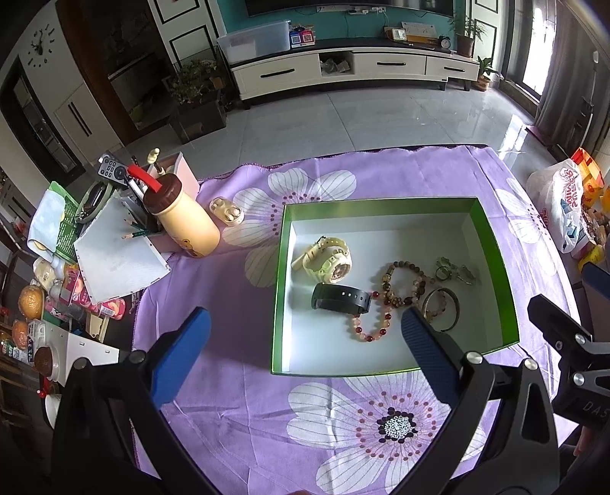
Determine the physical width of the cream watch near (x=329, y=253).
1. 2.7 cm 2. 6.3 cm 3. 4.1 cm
2. 6.3 cm
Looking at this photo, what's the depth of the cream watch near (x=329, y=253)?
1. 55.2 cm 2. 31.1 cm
2. 31.1 cm
